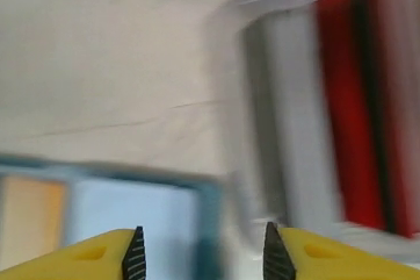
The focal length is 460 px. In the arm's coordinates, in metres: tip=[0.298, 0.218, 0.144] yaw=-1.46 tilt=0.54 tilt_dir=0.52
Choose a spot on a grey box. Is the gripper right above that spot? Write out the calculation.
Grey box: at (277, 102)
Spot straight below the gripper: (267, 160)
Offset right in the picture ≈ 0.006 m
Offset up in the picture ≈ 0.027 m
Picture right, in the arm's axes = (cos(yaw), sin(yaw)) = (cos(-1.46), sin(-1.46)) = (0.111, -0.994)
Picture up, in the arm's axes = (-sin(yaw), cos(yaw)) = (0.994, 0.111)
Move = offset right · picture right + offset up · picture up = 0.006 · (0.111, -0.994) + 0.027 · (0.994, 0.111) = (0.028, -0.003) m
New position = tip + move = (0.298, 0.218) + (0.028, -0.003) = (0.326, 0.215) m
Length of the move = √(0.028² + (-0.003)²) = 0.028 m
Lined up (within 0.02 m)? 0.028 ≥ 0.02, so no
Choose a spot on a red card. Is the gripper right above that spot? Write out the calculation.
Red card: at (353, 115)
Spot straight below the gripper: (267, 160)
Offset right in the picture ≈ 0.037 m
Offset up in the picture ≈ 0.024 m
Picture right, in the arm's axes = (cos(yaw), sin(yaw)) = (cos(-1.46), sin(-1.46)) = (0.111, -0.994)
Picture up, in the arm's axes = (-sin(yaw), cos(yaw)) = (0.994, 0.111)
Move = offset right · picture right + offset up · picture up = 0.037 · (0.111, -0.994) + 0.024 · (0.994, 0.111) = (0.028, -0.034) m
New position = tip + move = (0.298, 0.218) + (0.028, -0.034) = (0.326, 0.184) m
Length of the move = √(0.028² + (-0.034)²) = 0.044 m
Lined up (within 0.02 m)? 0.044 ≥ 0.02, so no
